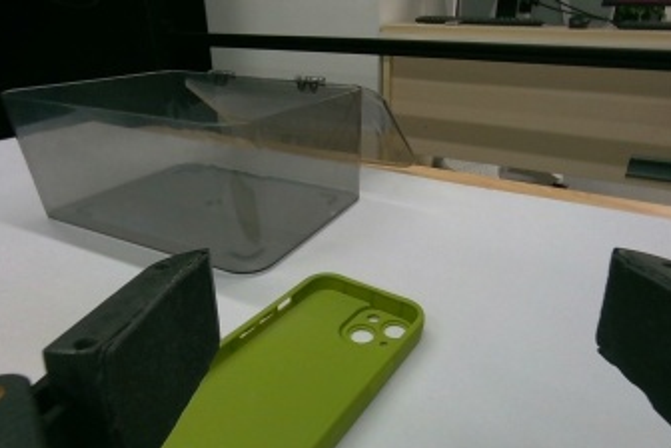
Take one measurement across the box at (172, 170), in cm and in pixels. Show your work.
Physical size ≈ 26.0 cm
Edge pixels: (26, 164), (359, 178)
Size in the image = √((359 − 26)² + (178 − 164)²) = 333 px
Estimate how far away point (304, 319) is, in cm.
24.0
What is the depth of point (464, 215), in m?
0.369
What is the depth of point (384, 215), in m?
0.368
